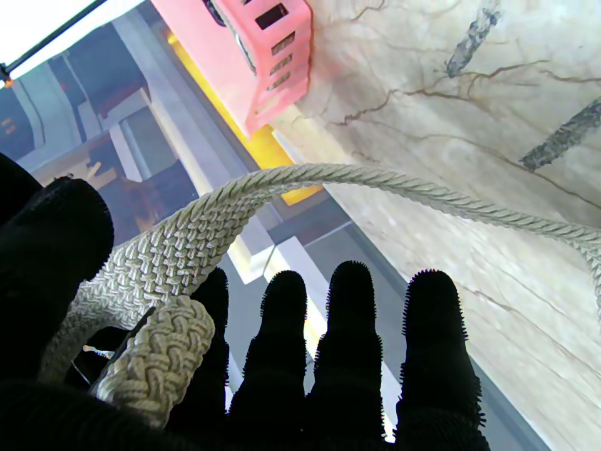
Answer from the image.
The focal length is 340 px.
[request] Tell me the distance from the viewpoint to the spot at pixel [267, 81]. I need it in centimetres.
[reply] ~29 cm.
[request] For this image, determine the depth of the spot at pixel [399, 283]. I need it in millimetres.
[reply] ~462 mm.
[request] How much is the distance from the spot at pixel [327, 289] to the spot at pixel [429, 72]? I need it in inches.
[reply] ~13 in.
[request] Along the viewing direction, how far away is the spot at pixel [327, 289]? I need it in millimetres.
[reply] ~466 mm.
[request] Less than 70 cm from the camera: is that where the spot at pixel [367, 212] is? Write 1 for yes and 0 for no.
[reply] 1
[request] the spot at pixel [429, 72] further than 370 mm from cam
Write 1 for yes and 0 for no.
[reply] 0
